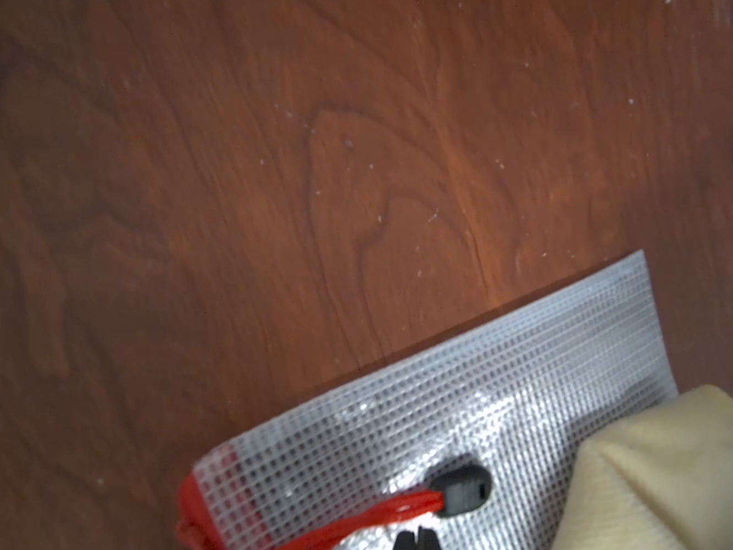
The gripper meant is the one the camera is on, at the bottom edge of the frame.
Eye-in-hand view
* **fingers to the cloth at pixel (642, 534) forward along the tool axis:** 15 millimetres
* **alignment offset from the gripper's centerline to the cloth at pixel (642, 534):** 70 millimetres right, 21 millimetres down
